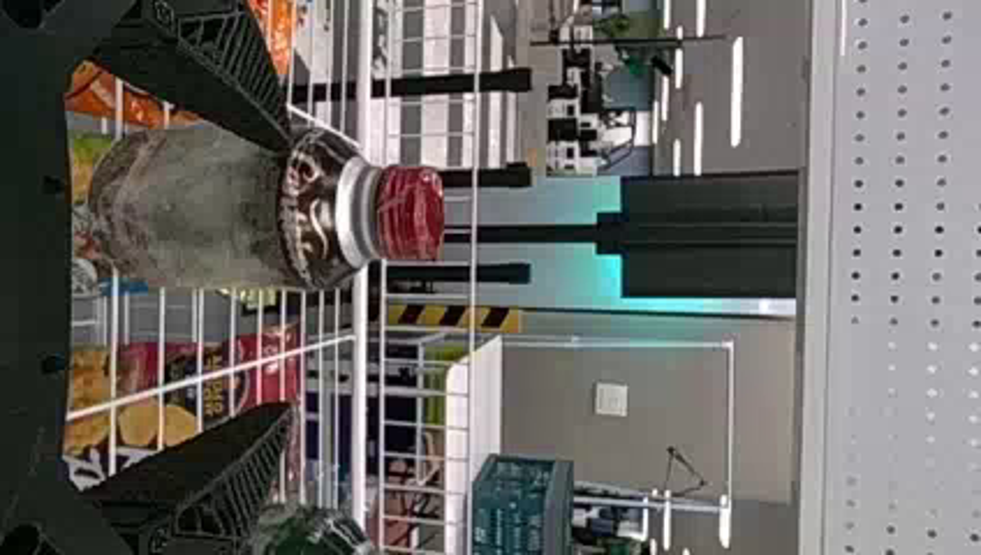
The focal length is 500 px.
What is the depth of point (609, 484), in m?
1.957
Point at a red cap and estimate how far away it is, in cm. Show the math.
Position in the image: (410, 188)
Opposite edges: (410, 167), (410, 260)
Size in pixels = 260 - 167 = 93 px
True size ≈ 3.6 cm
Distance = focal length × true size / size in pixels = 500 × 3.6 / 93 = 19.4 cm
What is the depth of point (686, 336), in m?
1.963
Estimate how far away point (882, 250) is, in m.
0.344
